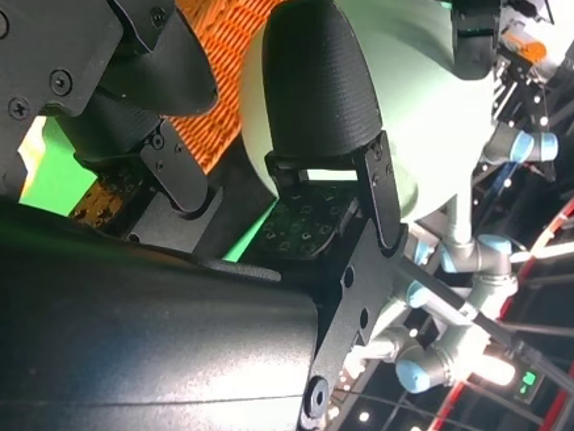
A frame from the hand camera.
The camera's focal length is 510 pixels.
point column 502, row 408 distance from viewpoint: 462.4 centimeters
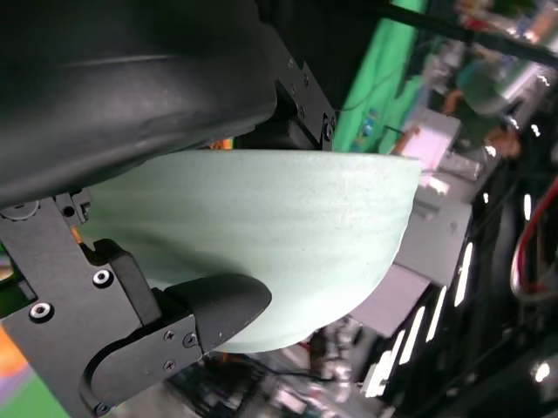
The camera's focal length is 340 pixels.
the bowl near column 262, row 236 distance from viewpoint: 9.4 centimeters
